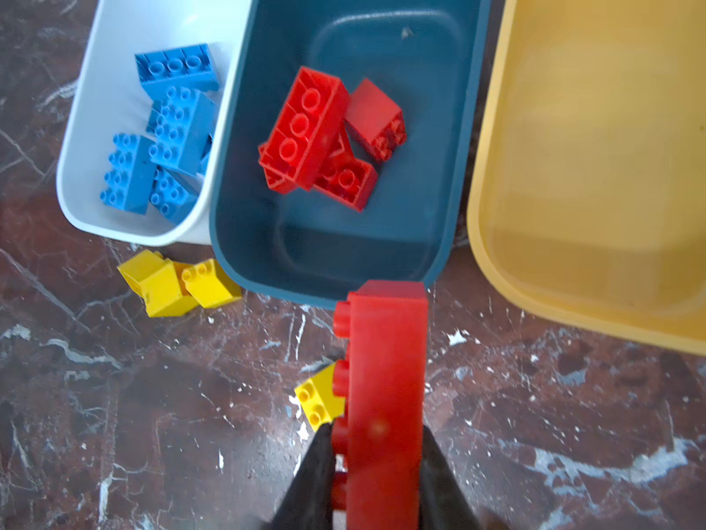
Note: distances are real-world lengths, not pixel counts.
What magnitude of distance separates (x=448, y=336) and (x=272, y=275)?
0.138 meters

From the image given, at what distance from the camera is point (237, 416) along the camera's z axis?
264 millimetres

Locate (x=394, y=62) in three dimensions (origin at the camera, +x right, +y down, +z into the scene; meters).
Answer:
(0.036, -0.157, 0.248)

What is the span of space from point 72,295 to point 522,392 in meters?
0.452

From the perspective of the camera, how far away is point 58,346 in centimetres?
34.4

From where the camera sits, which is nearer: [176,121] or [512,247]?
[512,247]

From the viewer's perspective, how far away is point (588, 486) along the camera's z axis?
179 millimetres

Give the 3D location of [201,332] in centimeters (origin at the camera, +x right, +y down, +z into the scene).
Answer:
(-14.0, 5.8, 28.6)

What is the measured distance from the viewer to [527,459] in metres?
0.191

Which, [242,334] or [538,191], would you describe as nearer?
[538,191]

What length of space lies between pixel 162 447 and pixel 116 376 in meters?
0.085

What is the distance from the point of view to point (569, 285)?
190 millimetres

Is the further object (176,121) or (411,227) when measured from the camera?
(176,121)

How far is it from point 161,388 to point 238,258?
0.170m

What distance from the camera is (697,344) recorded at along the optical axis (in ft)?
0.393

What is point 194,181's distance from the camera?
303 mm

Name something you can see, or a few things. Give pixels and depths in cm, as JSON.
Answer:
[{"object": "yellow tub", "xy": [622, 183], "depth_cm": 18.7}, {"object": "red oblong brick", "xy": [384, 366], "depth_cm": 7.3}, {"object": "dark teal tub", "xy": [347, 248], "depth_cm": 24.4}]

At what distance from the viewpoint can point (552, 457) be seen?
0.187m
